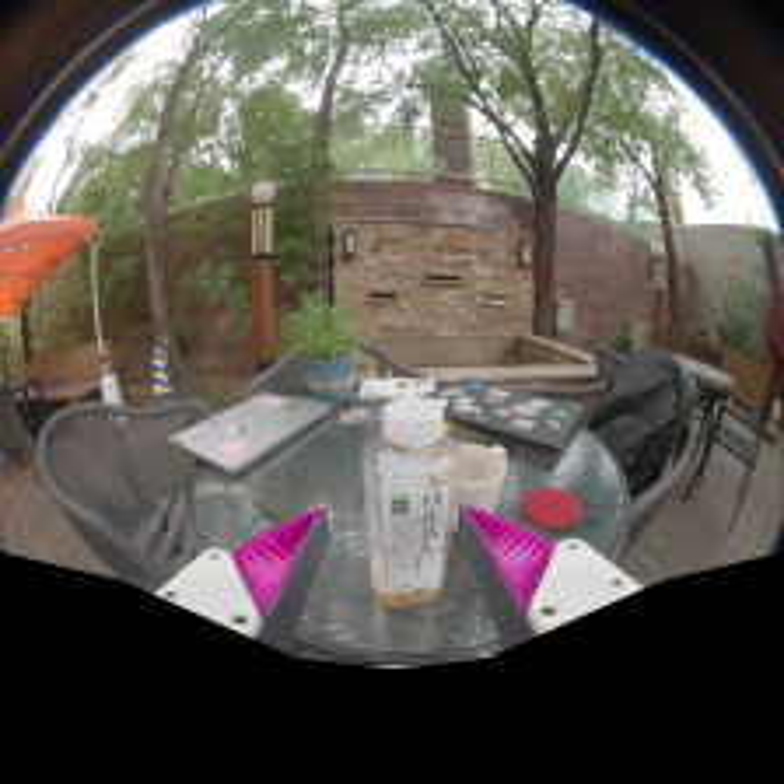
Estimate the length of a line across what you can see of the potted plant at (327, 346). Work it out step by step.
Real size ≈ 19.1 cm
Endpoints: (285, 346), (362, 346)
Apparent size = 362 - 285 = 77 px
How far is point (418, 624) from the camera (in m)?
0.210
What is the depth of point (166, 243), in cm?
215.6
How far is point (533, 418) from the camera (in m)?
0.572
